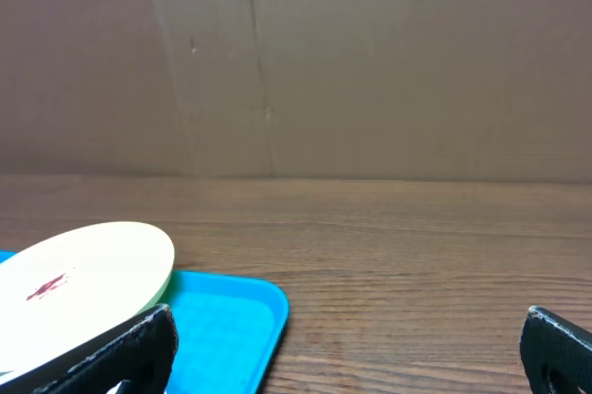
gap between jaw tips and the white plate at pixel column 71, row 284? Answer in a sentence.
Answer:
The fingertips are 15.7 in from the white plate at pixel column 71, row 284.
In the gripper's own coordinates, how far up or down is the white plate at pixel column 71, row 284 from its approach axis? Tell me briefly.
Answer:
Move 6.6 in down.
